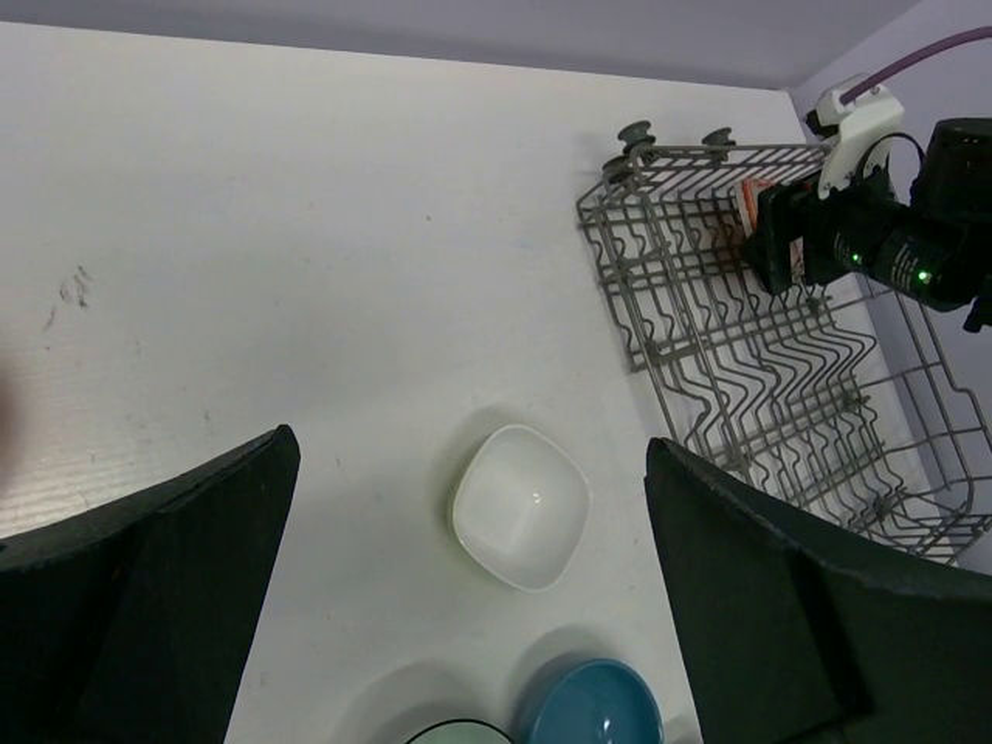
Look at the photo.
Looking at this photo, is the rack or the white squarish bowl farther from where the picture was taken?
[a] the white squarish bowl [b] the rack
[b] the rack

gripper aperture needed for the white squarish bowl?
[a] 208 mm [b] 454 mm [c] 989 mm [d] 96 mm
[d] 96 mm

